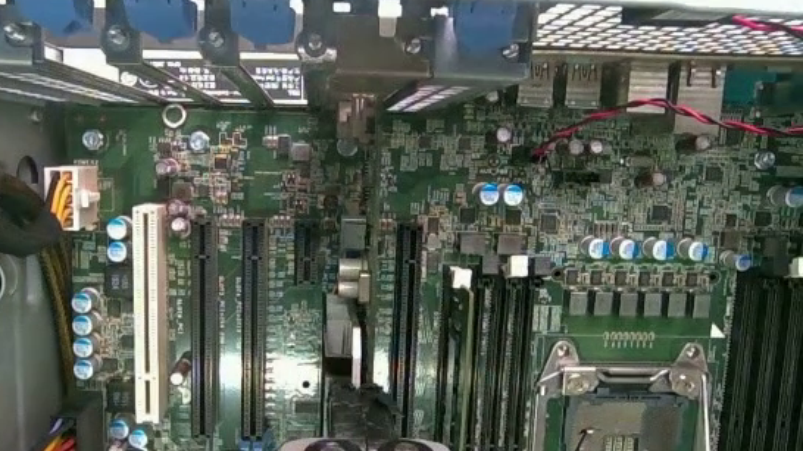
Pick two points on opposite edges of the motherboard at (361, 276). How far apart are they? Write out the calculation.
Real size ≈ 27.4 cm
Edge pixels: (74, 261), (735, 296)
Size in the image = √((735 - 74)² + (296 - 261)²) = 662 px
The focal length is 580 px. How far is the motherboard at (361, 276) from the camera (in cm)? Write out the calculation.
Depth = focal length × real size / size in the image = 580 × 27.4 / 662 = 24.0 cm
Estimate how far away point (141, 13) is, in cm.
10.6
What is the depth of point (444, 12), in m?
0.117
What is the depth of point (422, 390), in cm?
24.0
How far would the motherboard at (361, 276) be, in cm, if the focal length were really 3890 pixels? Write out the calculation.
Depth = focal length × real size / size in the image = 3890 × 27.4 / 662 = 161.0 cm
